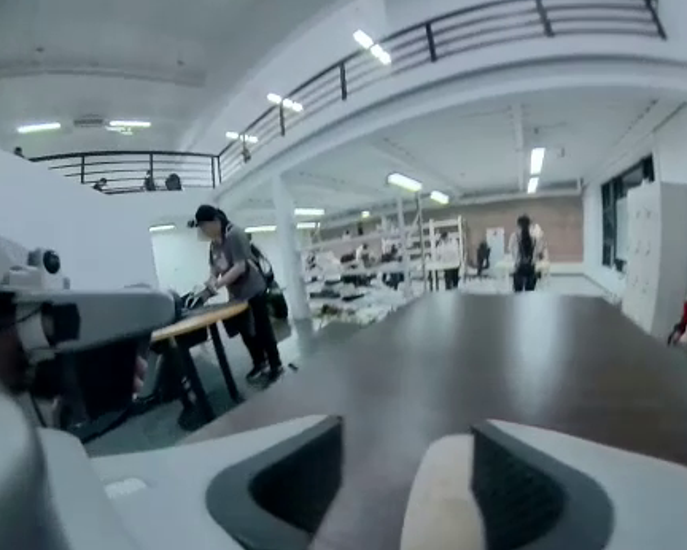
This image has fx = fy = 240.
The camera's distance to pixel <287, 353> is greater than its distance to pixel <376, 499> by 2.63 m.
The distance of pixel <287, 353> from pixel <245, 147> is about 4.24 m.
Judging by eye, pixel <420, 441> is 0.27 m from the camera.
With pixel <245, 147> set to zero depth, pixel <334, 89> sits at -1.59 m.
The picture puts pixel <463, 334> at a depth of 0.58 m.
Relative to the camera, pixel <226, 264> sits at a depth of 2.10 m.
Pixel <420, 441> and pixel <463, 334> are 0.40 m apart.
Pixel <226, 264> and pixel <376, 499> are 2.20 m apart.
